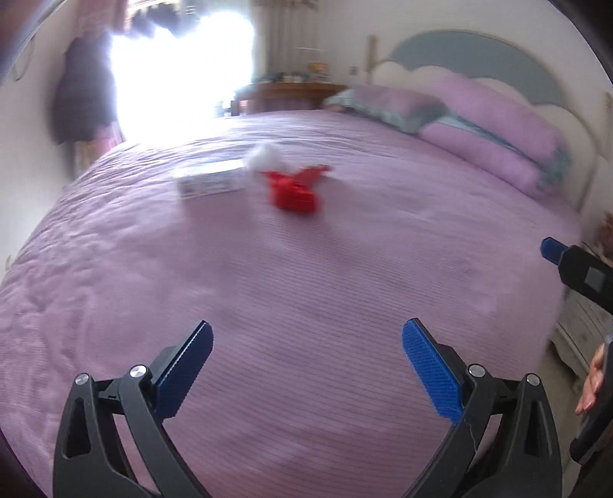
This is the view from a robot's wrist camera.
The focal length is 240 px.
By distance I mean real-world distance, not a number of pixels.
The segment joining point (171, 79) and point (201, 246) has a length of 105.6 in.
Comparing point (166, 362) and point (346, 100), the smaller distance from the camera belongs to point (166, 362).
The scene depth at point (201, 246) is 10.2 in.
Between point (166, 362) and point (239, 322), the distance is 4.8 in.
From the viewpoint of this photo, point (239, 322) is 7.4 in away.
The camera is separated from point (171, 79) by 64.4 in.
Of point (385, 180) and point (319, 394), the more distant from the viewpoint is point (385, 180).
A straight line from point (385, 180) to point (346, 100) would be 45.1 in long.
